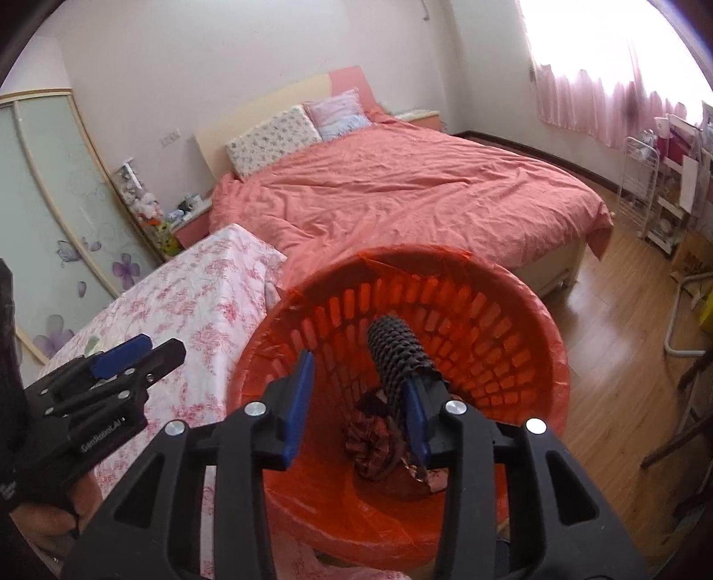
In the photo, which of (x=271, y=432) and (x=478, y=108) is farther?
(x=478, y=108)

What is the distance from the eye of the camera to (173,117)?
152.3 centimetres

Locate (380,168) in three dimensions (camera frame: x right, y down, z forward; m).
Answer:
(0.120, -0.564, 1.165)

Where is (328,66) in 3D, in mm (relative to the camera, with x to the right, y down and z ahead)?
(-224, -1911, 1744)

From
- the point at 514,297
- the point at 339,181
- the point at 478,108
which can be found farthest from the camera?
the point at 478,108

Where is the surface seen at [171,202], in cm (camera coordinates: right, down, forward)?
(-160.7, -77.8, 192.2)

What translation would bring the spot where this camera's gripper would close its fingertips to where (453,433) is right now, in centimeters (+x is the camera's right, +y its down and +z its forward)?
(2.9, 0.6, -5.9)

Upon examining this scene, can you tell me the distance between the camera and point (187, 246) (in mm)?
1858

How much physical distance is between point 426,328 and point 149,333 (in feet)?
1.275

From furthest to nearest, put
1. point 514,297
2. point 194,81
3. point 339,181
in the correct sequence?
point 194,81 > point 339,181 > point 514,297

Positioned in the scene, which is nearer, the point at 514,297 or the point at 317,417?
the point at 514,297

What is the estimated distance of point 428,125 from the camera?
6.494ft

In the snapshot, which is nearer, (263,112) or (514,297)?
(514,297)

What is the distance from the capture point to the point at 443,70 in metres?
2.021

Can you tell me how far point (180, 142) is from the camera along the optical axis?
1680mm

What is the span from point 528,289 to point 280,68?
7.986ft

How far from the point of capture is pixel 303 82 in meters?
1.722

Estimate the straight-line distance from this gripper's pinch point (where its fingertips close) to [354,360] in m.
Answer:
0.245

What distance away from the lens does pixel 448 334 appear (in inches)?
12.75

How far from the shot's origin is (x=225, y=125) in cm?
169.6

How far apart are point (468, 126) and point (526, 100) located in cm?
89.3

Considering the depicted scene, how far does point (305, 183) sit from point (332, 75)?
4.308 feet

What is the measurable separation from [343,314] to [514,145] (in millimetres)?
2732

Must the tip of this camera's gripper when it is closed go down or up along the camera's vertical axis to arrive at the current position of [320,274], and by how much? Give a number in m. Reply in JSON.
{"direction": "up", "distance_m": 0.055}

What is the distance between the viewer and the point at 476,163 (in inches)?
37.26

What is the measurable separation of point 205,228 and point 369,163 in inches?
52.75

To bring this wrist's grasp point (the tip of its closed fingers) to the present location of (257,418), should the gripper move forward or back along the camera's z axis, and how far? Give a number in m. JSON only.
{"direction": "back", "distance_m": 0.057}
